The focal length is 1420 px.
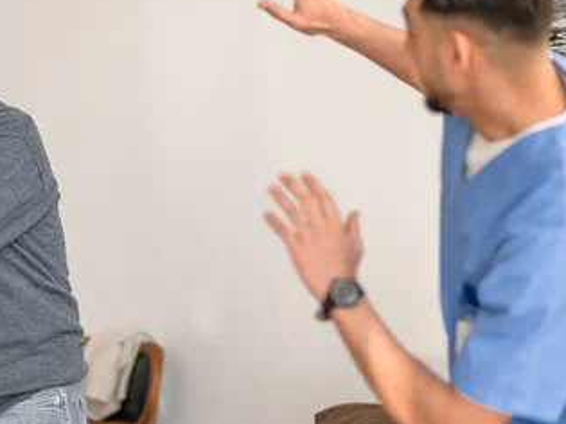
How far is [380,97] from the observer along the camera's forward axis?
11.1 ft

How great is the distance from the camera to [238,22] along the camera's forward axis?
355 centimetres

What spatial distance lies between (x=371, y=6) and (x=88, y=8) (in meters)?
0.83

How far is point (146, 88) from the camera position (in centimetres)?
368

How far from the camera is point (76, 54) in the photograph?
379 centimetres

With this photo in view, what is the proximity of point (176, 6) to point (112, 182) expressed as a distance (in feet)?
1.63

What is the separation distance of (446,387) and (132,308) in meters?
2.33

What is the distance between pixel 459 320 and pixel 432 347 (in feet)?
5.55

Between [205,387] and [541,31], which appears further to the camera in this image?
[205,387]

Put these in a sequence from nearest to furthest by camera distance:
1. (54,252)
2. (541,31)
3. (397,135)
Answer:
(541,31) → (54,252) → (397,135)

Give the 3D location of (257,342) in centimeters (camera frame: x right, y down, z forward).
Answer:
(-6, 33, 357)

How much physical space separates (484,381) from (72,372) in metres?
1.01

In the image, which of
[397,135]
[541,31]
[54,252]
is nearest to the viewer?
[541,31]

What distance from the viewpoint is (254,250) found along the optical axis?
3.56m

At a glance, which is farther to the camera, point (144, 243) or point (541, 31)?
point (144, 243)

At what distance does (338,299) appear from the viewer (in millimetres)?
1502

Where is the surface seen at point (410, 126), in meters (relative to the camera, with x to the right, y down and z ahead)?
(0.30, -0.20, 3.34)

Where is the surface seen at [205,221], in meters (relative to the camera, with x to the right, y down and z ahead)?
(-0.20, 0.03, 3.62)

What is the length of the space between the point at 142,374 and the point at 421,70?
7.16ft

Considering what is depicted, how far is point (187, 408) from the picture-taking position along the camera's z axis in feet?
12.1

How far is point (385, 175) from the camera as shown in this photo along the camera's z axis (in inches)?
133

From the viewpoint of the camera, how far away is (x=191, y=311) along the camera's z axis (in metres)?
3.67

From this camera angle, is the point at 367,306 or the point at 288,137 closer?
the point at 367,306
